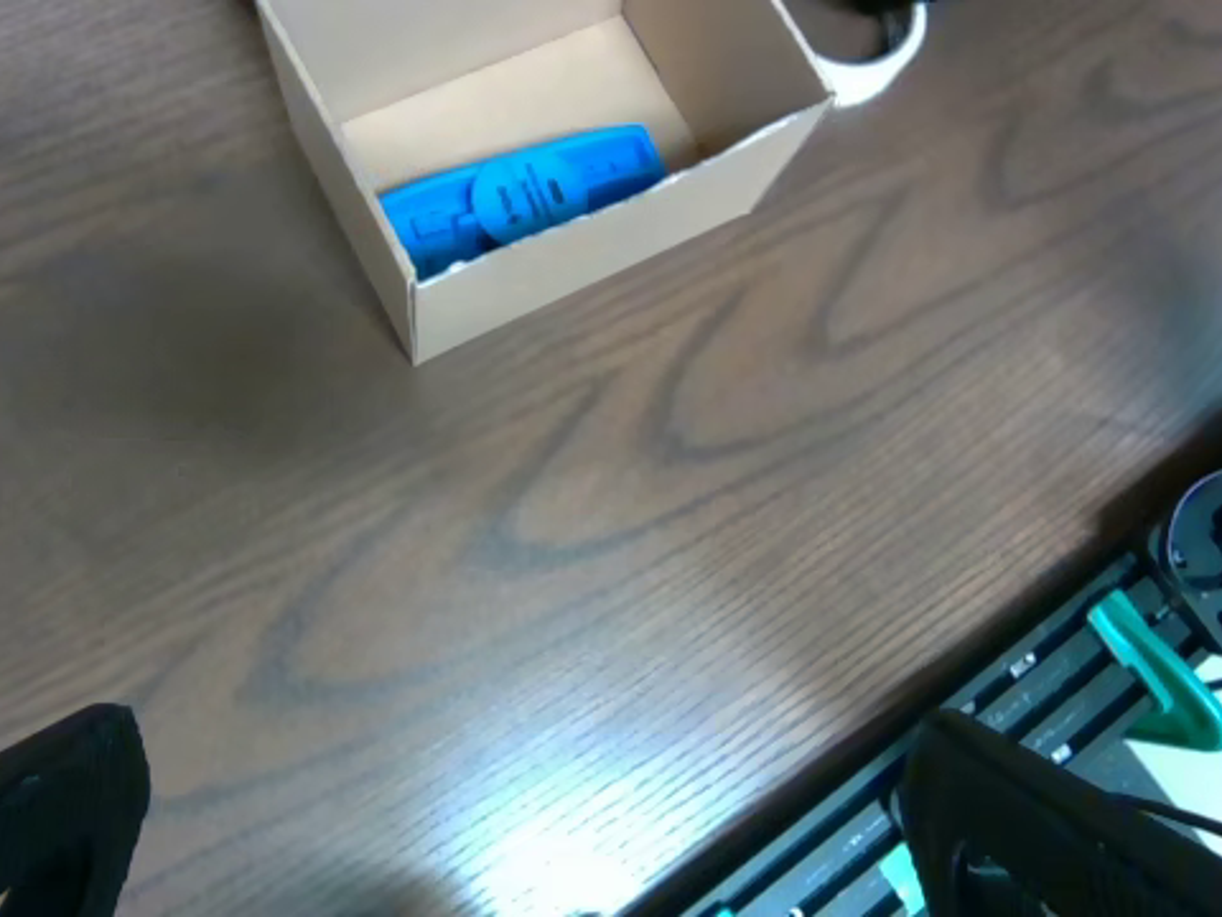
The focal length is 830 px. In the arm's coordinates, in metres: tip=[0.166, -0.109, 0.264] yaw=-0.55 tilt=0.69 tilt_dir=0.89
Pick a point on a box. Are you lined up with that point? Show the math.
Box: pixel (428, 85)
Going straight down, the gripper lands at: (448, 677)
Offset right in the picture ≈ -0.018 m
Offset up in the picture ≈ 0.289 m
Picture right, in the arm's axes = (cos(yaw), sin(yaw)) = (cos(-0.55), sin(-0.55)) = (0.853, -0.523)
Picture up, in the arm's axes = (-sin(yaw), cos(yaw)) = (0.523, 0.853)
Move = offset right × picture right + offset up × picture up = -0.018 × (0.853, -0.523) + 0.289 × (0.523, 0.853) = (0.136, 0.256) m
Goal = tip + move = (0.166, -0.109) + (0.136, 0.256) = (0.302, 0.147) m
Distance to move = √(0.136² + 0.256²) = 0.290 m
Lined up (within 0.02 m)? 0.290 ≥ 0.02, so no
